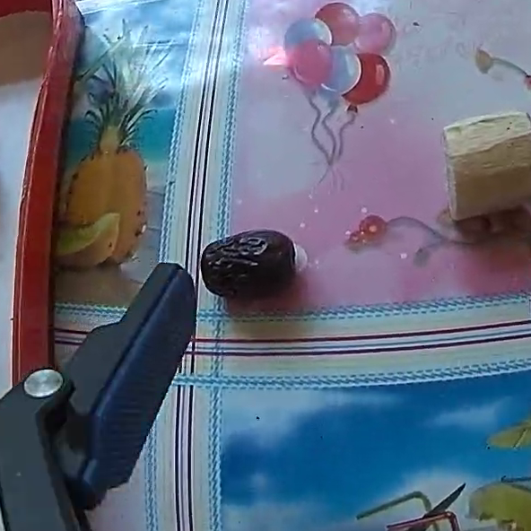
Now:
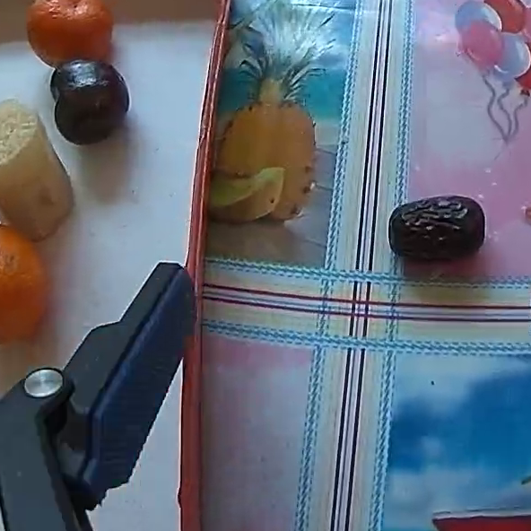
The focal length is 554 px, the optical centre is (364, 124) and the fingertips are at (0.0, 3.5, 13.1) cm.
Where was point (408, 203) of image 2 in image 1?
[217, 241]
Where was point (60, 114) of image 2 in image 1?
out of view
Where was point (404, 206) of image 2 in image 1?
[211, 245]
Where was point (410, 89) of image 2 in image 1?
[234, 120]
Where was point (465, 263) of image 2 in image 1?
[284, 296]
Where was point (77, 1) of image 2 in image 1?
out of view
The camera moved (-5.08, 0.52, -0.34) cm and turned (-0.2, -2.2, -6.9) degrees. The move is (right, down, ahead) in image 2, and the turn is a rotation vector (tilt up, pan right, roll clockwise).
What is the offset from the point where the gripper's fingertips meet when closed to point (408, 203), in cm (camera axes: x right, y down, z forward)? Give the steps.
In image 1: (217, 241)
Lens distortion: small
Corrected for the turn = (217, 241) rotated by (0.2, 2.2, 6.9) degrees = (227, 221)
Disparity in x = 227 - 408 = -181 px
Pixels from centre = 227 - 364 = -137 px
Depth = (focal length × move right - pixels from centre × move ahead) / disparity = (554 × (-5.08) - (-137) × (-0.34)) / (-181) = (-2814.32 - 46.58) / (-181) = -2860.9 / (-181) = 15.8 cm
Right of the camera = (x - centre x) × depth / focal length = (408 - 364) × 15.8 / 554 = 1.3 cm
Down from the camera = (y - centre y) × depth / focal length = (203 - 124) × 15.8 / 554 = 2.3 cm
Offset = (right, down, depth) - fingertips = (1.3, 2.3, 15.8) - (0.0, 3.5, 13.1) = (1.3, -1.2, 2.7) cm
Between the fingers? no
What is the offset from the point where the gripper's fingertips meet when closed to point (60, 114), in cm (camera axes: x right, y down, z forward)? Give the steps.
In image 1: out of view, so can't triangulate
Estimated depth ≈ 15.8 cm
Right of the camera ≈ -9.7 cm
Down from the camera ≈ -0.3 cm
Offset = (right, down, depth) - fingertips = (-9.7, -0.3, 15.8) - (0.0, 3.5, 13.1) = (-9.7, -3.8, 2.7) cm
Between the fingers? no
